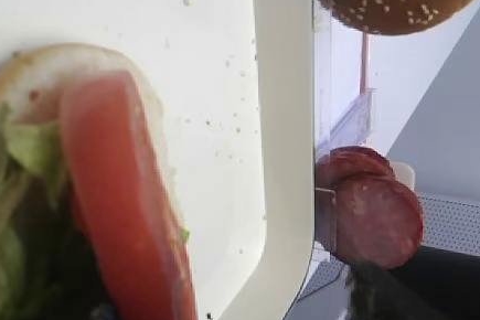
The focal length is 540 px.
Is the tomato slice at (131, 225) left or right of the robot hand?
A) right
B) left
B)
